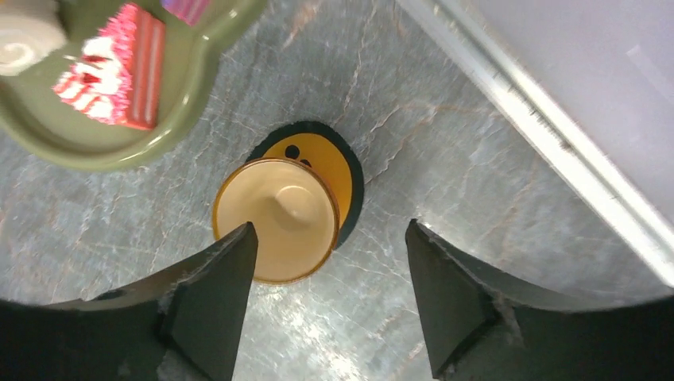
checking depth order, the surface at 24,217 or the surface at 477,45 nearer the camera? the surface at 477,45
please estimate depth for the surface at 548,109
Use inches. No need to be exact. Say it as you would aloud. eight inches
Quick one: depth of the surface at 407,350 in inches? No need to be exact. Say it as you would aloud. nine inches
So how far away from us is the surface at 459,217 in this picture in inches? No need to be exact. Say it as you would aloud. nine inches
